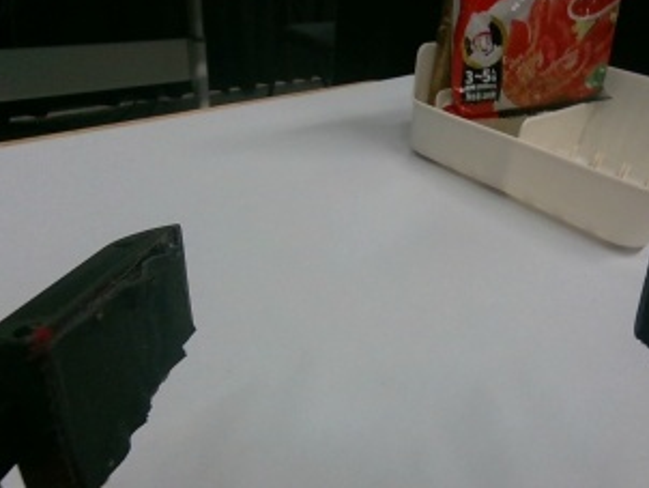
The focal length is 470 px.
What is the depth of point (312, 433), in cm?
18.4
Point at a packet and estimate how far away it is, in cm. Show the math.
Position in the image: (531, 37)
Endpoints: (439, 45), (611, 45)
Apparent span = 611 - 439 = 172 px
Actual span ≈ 14.3 cm
Depth = focal length * actual span / apparent span = 470 * 14.3 / 172 = 39.1 cm
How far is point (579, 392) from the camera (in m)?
0.217
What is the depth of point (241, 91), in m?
2.357
